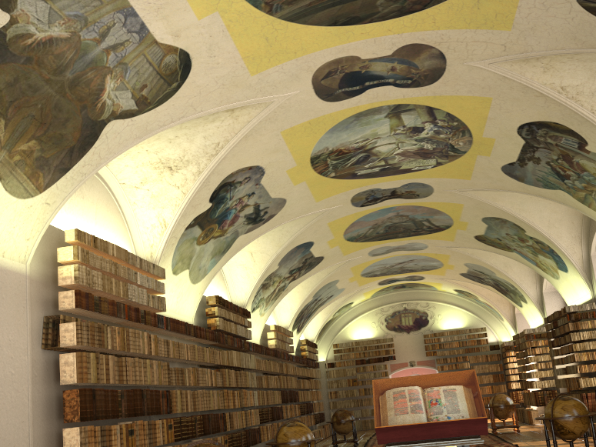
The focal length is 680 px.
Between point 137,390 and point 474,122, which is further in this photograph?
point 474,122

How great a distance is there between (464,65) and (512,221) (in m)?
9.90

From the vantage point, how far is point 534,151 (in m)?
15.5

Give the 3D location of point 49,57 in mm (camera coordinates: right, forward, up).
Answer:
(-3073, 8541, 2049)

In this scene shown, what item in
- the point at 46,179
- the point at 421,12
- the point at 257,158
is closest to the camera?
the point at 46,179

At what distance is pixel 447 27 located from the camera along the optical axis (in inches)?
438

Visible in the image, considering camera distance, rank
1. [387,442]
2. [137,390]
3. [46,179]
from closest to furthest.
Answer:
[387,442], [46,179], [137,390]

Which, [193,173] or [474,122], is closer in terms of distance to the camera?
[193,173]

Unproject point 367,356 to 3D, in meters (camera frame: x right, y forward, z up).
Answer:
(3.89, 37.55, -7.39)

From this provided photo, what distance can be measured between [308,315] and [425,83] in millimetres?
20495

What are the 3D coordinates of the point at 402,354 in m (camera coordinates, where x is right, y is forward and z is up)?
(5.89, 38.07, -7.36)

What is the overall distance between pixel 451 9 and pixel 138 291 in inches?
287

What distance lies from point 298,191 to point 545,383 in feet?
51.1

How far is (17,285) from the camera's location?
383 inches

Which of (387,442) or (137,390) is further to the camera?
(137,390)

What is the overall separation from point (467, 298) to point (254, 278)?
19785 millimetres

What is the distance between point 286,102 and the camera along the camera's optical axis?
12.9 meters

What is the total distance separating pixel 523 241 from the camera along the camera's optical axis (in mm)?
22534

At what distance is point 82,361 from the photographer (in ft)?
33.4

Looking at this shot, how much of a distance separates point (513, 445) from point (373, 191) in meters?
8.06

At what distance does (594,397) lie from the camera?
64.2ft

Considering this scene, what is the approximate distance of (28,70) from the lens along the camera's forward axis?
844 centimetres

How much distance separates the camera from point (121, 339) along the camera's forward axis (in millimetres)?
11618
